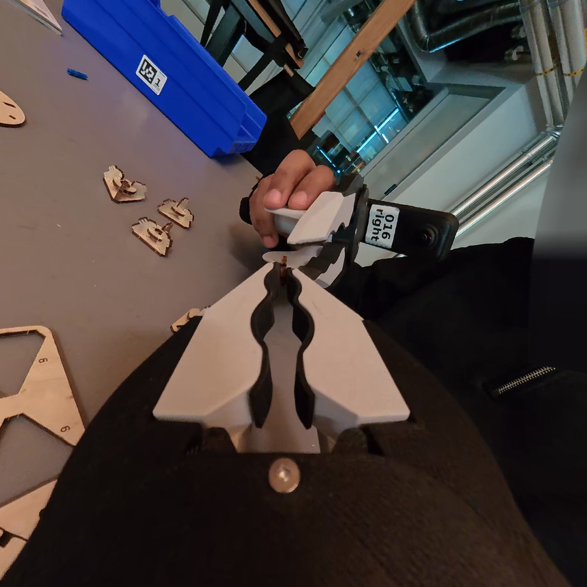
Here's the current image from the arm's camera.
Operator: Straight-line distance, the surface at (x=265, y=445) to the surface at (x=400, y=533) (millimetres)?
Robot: 143 mm
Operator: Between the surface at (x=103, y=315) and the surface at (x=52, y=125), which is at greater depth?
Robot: the surface at (x=52, y=125)
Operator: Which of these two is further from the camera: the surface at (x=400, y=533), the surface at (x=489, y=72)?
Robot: the surface at (x=489, y=72)
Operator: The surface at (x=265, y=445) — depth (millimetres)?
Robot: 169 mm
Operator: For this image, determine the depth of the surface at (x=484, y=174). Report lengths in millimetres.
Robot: 2816 mm
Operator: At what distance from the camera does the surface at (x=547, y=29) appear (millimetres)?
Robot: 1960 mm
